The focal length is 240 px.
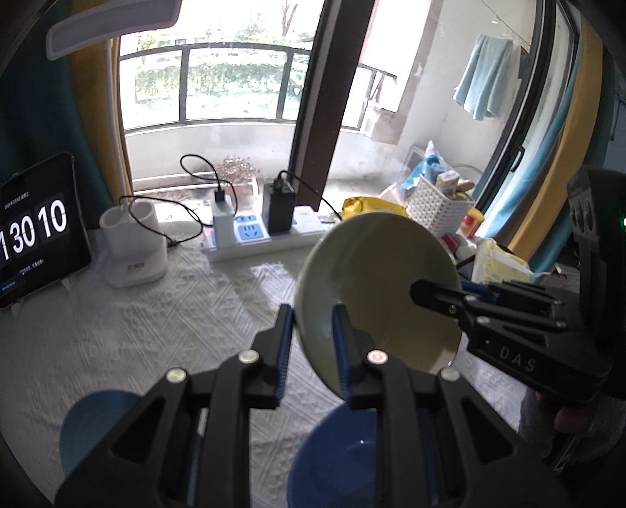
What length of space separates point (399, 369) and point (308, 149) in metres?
0.438

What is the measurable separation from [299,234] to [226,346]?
0.194m

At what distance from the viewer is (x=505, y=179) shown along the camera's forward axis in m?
0.733

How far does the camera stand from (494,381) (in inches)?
9.53

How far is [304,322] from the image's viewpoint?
107 mm

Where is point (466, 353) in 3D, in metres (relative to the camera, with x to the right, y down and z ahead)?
(0.231, 0.150, 0.278)

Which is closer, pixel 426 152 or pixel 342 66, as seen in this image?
pixel 342 66

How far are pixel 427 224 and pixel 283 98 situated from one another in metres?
0.458

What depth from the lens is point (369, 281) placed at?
169 millimetres

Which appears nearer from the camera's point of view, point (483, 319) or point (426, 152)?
point (483, 319)

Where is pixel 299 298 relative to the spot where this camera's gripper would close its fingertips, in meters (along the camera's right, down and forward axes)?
(-0.005, -0.013, -0.017)

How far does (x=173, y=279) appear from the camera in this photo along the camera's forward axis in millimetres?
285

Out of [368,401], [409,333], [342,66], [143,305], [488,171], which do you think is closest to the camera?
[368,401]

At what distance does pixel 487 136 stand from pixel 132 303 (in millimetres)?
1561

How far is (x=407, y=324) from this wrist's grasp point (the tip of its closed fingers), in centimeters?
8.0

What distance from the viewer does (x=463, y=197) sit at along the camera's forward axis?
391mm

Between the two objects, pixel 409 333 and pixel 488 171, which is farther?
pixel 488 171

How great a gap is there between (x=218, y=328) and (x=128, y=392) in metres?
0.134

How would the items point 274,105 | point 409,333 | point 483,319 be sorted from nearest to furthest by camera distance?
1. point 483,319
2. point 409,333
3. point 274,105

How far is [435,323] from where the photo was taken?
15.0cm

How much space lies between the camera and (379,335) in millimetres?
163

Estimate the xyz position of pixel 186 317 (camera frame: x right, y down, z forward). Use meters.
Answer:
(-0.149, 0.079, 0.253)

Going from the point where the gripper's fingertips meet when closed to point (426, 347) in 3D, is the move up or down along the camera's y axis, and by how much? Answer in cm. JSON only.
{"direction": "down", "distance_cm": 3.1}

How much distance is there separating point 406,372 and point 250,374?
52 millimetres

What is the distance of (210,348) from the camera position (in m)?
0.235

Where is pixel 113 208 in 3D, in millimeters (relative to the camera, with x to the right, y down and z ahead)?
(-281, -62, 252)

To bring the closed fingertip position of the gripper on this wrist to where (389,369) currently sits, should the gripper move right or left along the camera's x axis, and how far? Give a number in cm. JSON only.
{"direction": "right", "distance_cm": 2.6}
